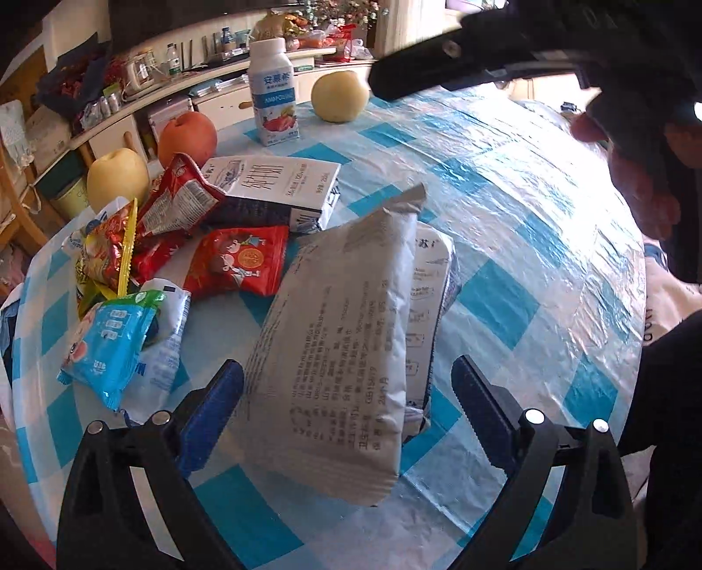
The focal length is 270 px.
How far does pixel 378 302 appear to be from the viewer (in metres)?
0.10

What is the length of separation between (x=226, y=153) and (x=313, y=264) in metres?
0.25

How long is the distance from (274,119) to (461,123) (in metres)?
0.30

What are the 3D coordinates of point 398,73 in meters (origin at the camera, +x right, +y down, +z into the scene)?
(0.018, -0.073, 0.070)

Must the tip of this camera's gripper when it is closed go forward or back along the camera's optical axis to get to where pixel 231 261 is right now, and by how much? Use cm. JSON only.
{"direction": "forward", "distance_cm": 2.9}

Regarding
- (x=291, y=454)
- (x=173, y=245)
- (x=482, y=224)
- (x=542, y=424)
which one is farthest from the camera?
(x=482, y=224)

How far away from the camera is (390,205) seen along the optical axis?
0.420 feet

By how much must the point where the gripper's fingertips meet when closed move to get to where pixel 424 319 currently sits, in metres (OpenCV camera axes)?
(0.040, -0.018, 0.004)

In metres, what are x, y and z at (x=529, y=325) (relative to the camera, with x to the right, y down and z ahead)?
(0.132, 0.028, 0.162)

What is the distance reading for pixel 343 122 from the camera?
32.9 cm

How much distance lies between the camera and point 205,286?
6.24 inches

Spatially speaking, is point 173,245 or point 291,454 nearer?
point 291,454

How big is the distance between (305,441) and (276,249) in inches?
4.74

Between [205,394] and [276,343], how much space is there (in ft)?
0.15

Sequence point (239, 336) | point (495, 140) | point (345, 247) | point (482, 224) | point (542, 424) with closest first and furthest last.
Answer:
1. point (542, 424)
2. point (345, 247)
3. point (239, 336)
4. point (482, 224)
5. point (495, 140)

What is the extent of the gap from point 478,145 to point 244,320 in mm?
372

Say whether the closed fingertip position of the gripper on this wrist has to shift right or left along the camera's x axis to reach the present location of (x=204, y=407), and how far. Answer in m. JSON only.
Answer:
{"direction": "left", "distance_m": 0.048}

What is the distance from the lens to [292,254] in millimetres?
188

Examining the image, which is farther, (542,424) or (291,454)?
(291,454)

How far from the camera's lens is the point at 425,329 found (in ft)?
0.43

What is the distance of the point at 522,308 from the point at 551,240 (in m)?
0.11

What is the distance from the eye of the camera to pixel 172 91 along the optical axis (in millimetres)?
781

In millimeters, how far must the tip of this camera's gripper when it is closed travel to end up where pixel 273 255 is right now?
81

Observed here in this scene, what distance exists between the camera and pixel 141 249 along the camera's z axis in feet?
0.54

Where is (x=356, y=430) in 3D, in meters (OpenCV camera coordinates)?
(0.003, 0.049, 0.082)

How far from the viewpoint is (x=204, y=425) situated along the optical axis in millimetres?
71

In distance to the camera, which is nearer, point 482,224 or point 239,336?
point 239,336
